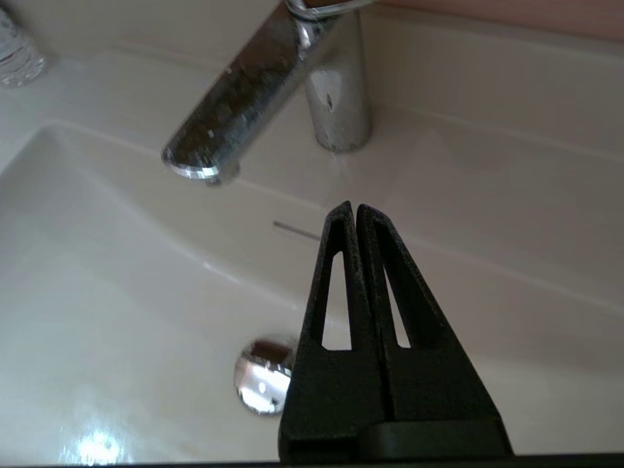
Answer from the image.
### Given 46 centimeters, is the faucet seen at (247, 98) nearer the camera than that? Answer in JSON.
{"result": true}

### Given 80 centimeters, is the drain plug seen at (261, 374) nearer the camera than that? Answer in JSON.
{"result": true}

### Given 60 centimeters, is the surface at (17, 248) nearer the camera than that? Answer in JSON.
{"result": true}

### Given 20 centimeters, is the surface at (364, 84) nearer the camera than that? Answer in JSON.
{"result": false}

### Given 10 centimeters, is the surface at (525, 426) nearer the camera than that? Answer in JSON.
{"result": false}

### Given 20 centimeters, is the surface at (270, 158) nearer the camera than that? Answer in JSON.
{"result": false}

